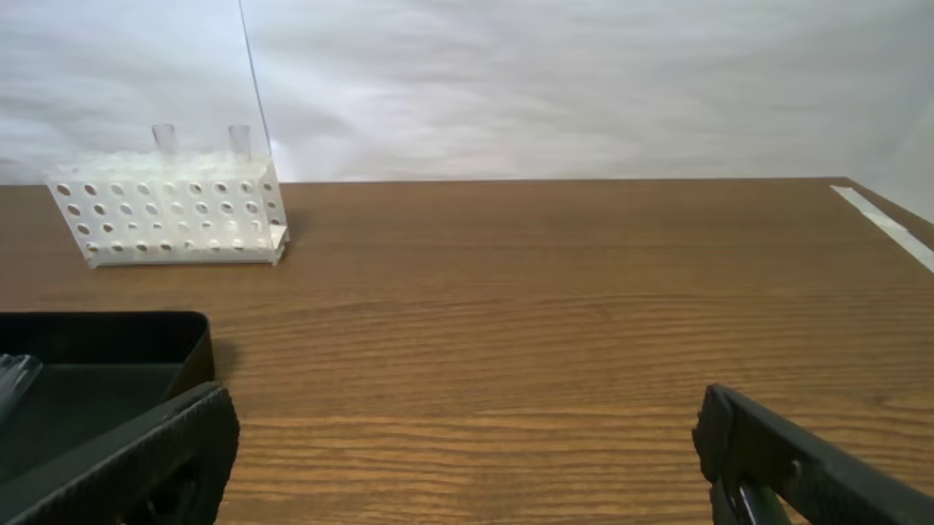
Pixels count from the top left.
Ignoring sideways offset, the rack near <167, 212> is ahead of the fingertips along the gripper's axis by 29.5 centimetres.
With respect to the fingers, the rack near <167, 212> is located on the left.
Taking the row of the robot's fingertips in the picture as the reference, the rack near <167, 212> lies above it.
